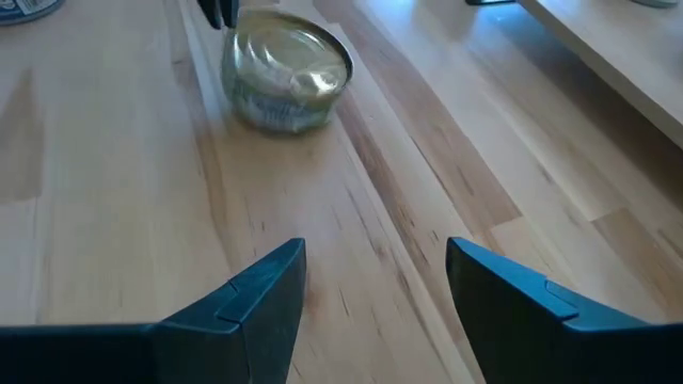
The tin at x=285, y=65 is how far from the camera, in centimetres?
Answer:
21.4 cm
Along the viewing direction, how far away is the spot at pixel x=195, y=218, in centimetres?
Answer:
19.2 cm
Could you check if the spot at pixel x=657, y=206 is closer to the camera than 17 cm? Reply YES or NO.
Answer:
NO
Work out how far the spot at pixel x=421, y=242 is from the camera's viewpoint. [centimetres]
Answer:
20.5 cm
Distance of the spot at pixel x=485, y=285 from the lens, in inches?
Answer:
3.2 in
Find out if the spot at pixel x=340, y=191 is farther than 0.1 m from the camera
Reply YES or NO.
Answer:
YES
